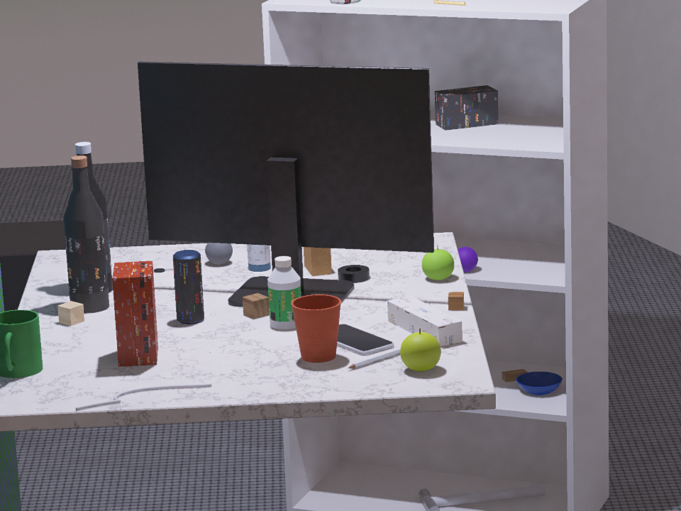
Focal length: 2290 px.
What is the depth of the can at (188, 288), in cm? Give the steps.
True size ≈ 14.2 cm
Endpoints: (186, 249), (191, 324)
Apparent size = √((191 − 186)² + (324 − 249)²) = 75 px
Depth = focal length × true size / apparent size = 2290 × 14.2 / 75 = 433.6 cm
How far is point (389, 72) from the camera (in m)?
4.281
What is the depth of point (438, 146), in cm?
502.9
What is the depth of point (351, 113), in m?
4.326
